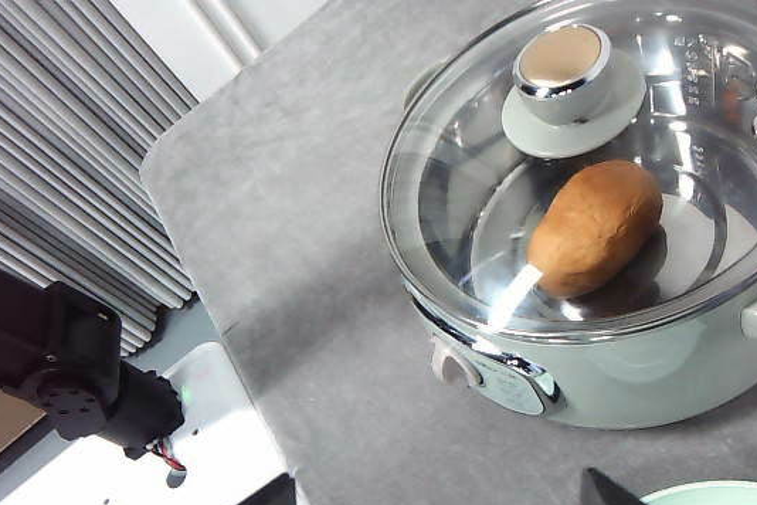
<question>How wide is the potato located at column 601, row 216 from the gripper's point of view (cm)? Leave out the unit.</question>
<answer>5.8</answer>
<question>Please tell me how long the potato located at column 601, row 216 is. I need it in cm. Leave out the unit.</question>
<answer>8.9</answer>
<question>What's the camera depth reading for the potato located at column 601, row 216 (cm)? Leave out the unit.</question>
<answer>36.3</answer>
